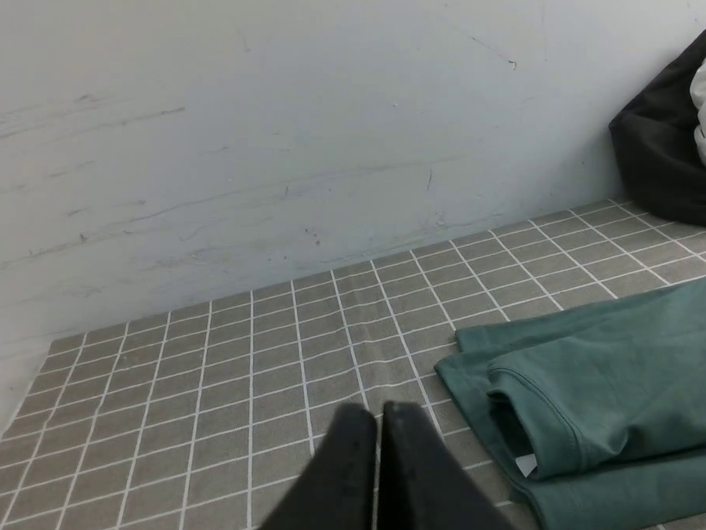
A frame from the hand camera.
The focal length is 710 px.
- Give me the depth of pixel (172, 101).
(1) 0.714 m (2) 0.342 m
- (1) 0.714 m
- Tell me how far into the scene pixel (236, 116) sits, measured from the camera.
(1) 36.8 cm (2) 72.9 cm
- (2) 72.9 cm
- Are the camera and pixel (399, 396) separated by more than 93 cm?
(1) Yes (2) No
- (2) No
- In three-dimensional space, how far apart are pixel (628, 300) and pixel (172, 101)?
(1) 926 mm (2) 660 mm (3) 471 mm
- (3) 471 mm
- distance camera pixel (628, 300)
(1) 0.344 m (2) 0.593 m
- (2) 0.593 m
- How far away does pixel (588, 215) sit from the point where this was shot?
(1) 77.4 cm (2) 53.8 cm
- (1) 77.4 cm
